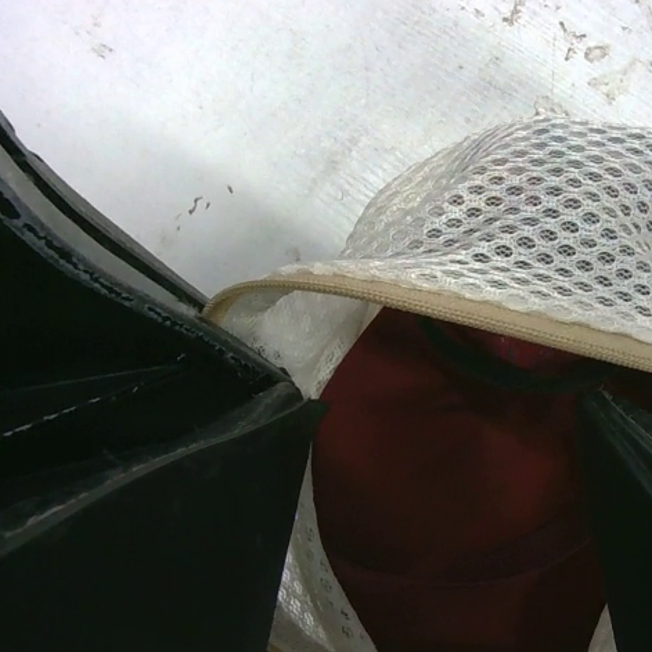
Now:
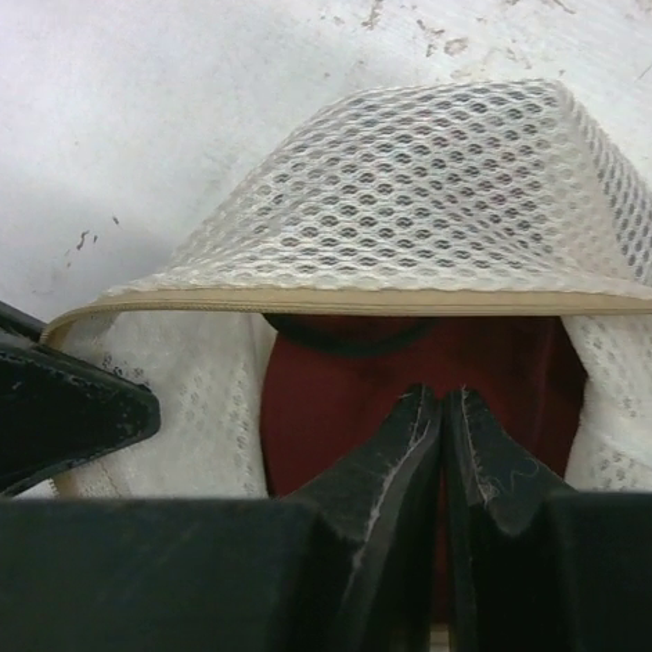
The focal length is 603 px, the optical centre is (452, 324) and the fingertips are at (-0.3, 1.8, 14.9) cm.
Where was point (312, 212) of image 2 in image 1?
[508, 231]
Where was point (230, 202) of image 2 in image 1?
[417, 207]
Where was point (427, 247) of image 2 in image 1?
[625, 288]
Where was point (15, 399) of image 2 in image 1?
[177, 371]
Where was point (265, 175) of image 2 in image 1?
[458, 183]
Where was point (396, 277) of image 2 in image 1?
[592, 313]
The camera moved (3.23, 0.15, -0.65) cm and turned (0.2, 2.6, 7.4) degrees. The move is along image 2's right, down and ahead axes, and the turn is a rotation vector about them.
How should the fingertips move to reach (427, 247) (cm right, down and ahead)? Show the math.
Same point in image 1: (625, 288)
Lens distortion: small
Corrected for the turn = (625, 288) rotated by (-0.2, -2.6, -7.4) degrees = (590, 271)
Parallax in x = 590 - 427 = 163 px
Pixels from centre = 590 - 452 = 138 px
Depth = (focal length * move right - pixels from centre * move ahead) / parallax = (603 * 3.23 - 138 * (-0.65)) / 163 = (1947.69 - (-89.7)) / 163 = 2037.39 / 163 = 12.5 cm
Right of the camera = (x - centre x) * depth / focal length = (427 - 452) * 12.5 / 603 = -0.5 cm
Down from the camera = (y - centre y) * depth / focal length = (247 - 324) * 12.5 / 603 = -1.6 cm
Offset = (right, down, depth) - fingertips = (-0.5, -1.6, 12.5) - (-0.3, 1.8, 14.9) = (-0.2, -3.4, -2.4) cm
Between the fingers? no
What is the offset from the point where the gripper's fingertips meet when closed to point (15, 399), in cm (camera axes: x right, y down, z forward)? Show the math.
Same point in image 1: (177, 371)
Lens distortion: small
Corrected for the turn = (177, 371) rotated by (-0.2, -2.6, -7.4) degrees = (152, 412)
Parallax in x = 152 - 15 = 137 px
Pixels from centre = 152 - 452 = -300 px
Depth = (focal length * move right - pixels from centre * move ahead) / parallax = (603 * 3.23 - (-300) * (-0.65)) / 137 = (1947.69 - 195) / 137 = 1752.69 / 137 = 12.8 cm
Right of the camera = (x - centre x) * depth / focal length = (15 - 452) * 12.8 / 603 = -9.3 cm
Down from the camera = (y - centre y) * depth / focal length = (399 - 324) * 12.8 / 603 = 1.6 cm
Offset = (right, down, depth) - fingertips = (-9.3, 1.6, 12.8) - (-0.3, 1.8, 14.9) = (-9.0, -0.2, -2.1) cm
Between the fingers? no
